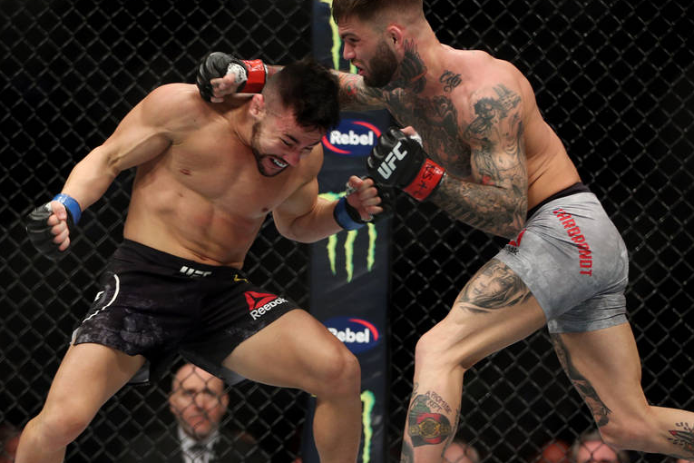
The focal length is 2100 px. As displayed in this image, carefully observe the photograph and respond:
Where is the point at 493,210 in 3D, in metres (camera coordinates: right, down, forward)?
(0.27, -0.04, 3.87)

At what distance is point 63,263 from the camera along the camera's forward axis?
7.14 m

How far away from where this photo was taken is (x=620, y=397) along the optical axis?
168 inches

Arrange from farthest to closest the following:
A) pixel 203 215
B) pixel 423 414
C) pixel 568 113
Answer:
pixel 568 113 → pixel 203 215 → pixel 423 414

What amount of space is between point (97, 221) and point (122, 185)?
0.78ft

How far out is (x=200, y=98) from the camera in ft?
14.3

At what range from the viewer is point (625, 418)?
14.1 feet

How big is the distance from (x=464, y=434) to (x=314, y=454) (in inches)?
53.1

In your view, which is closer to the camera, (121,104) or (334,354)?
(334,354)

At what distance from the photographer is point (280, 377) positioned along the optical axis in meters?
4.33

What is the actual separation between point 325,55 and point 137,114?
5.33ft

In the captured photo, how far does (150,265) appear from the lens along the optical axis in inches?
173

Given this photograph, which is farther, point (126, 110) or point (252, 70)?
point (126, 110)

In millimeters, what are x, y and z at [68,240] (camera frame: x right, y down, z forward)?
(-510, 16, 3848)

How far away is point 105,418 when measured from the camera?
6727mm

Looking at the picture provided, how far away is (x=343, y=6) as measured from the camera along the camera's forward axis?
405 centimetres

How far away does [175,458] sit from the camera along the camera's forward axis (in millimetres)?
6859

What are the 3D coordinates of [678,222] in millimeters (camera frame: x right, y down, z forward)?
(1100, -29, 6956)

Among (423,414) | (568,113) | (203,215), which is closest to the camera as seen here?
(423,414)

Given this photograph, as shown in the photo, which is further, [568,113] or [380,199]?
[568,113]

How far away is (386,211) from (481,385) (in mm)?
2705

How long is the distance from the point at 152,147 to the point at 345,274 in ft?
5.34

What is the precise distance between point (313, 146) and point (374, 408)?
1.74m
